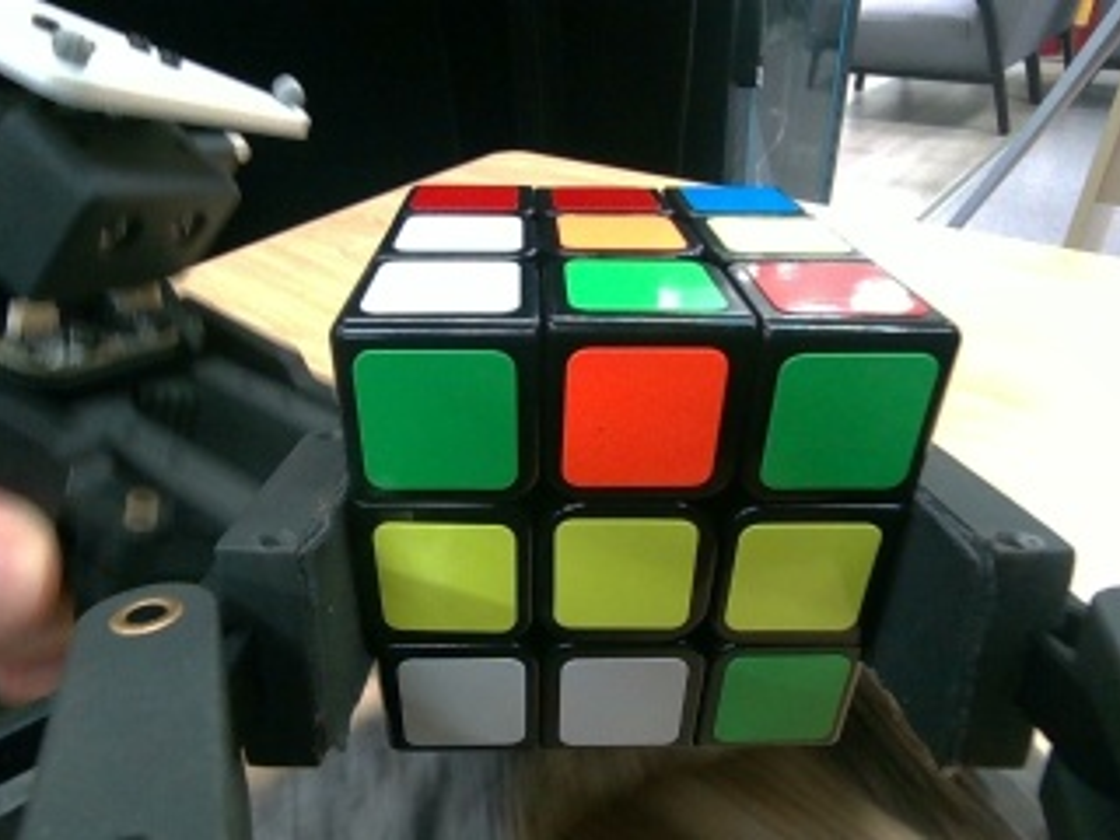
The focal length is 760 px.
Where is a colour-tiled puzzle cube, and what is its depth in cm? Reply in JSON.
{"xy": [642, 372], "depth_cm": 7.3}
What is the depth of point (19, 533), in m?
0.128
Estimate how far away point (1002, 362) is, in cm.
35.6
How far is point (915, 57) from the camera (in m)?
2.737
